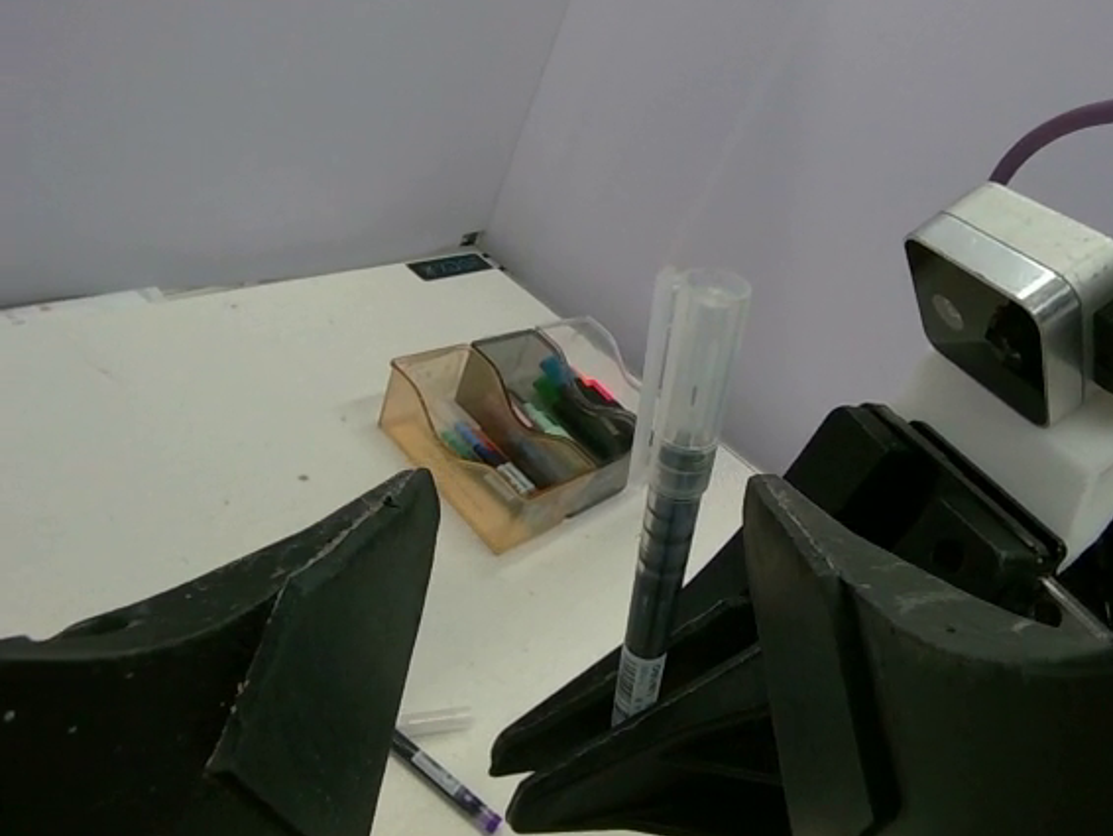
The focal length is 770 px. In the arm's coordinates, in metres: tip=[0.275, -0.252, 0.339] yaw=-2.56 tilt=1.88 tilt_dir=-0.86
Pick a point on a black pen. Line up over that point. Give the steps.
Black pen: at (421, 764)
Spot straight below the gripper: (586, 489)
Offset right in the image ≈ 0.021 m, after correcting for the viewing angle (in raw pixels, the point is left of the landing spot)
Offset up in the image ≈ 0.134 m, after correcting for the viewing angle (in raw pixels, the point is below the landing spot)
Image right, in the arm's axes = (cos(yaw), sin(yaw)) = (cos(-2.56), sin(-2.56)) = (-0.836, -0.549)
Image up, in the arm's axes = (-sin(yaw), cos(yaw)) = (0.549, -0.836)
Move = offset right × image right + offset up × image up = 0.021 × (-0.836, -0.549) + 0.134 × (0.549, -0.836) = (0.056, -0.124) m
New position = tip + move = (0.275, -0.252) + (0.056, -0.124) = (0.331, -0.376) m
Length of the move = √(0.056² + (-0.124)²) = 0.136 m
Lined up before the move (within 0.02 m)? 0.136 ≥ 0.02, so no
